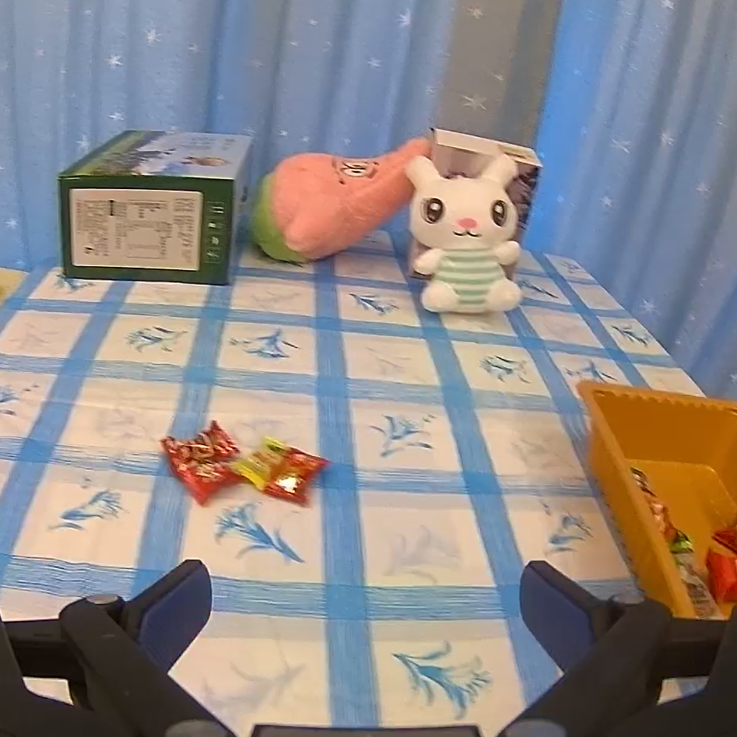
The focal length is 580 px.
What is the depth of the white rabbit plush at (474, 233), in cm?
67.2
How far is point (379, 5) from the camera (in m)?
0.75
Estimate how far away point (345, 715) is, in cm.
29.8
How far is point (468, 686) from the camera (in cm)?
32.2
